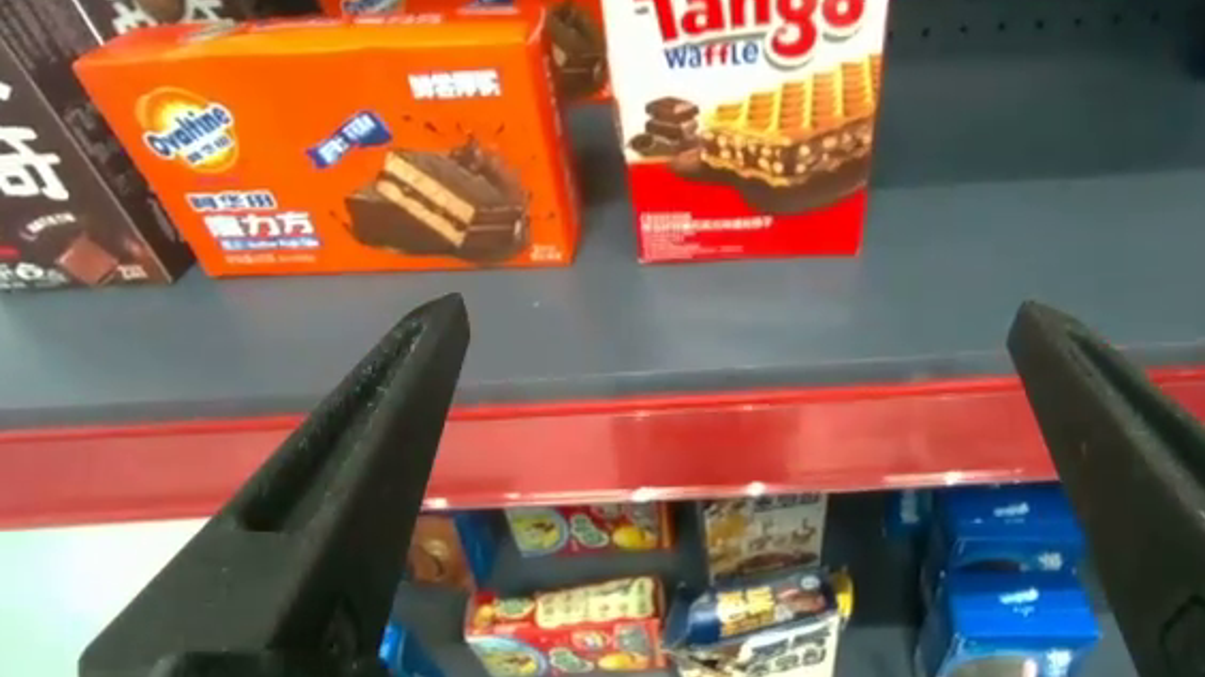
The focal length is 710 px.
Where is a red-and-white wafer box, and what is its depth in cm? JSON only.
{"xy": [748, 107], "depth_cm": 25.9}
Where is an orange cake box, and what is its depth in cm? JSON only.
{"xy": [345, 139], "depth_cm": 26.9}
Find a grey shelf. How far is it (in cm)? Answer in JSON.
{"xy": [962, 289], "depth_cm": 28.5}
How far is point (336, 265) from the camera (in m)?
0.309
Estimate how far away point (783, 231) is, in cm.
29.5
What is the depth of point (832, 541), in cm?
63.6
